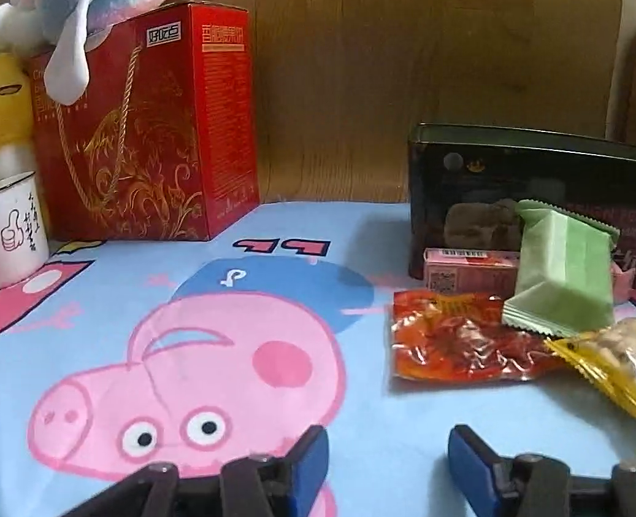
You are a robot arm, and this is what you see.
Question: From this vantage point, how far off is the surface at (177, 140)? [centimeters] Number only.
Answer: 34.7

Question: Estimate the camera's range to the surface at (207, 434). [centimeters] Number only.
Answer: 17.1

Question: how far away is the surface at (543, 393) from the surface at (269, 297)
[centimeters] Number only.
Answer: 16.1

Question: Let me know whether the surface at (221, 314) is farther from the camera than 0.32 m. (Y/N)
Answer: N

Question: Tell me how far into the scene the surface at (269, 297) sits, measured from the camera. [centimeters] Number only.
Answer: 26.8

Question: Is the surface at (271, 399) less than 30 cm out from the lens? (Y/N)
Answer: Y

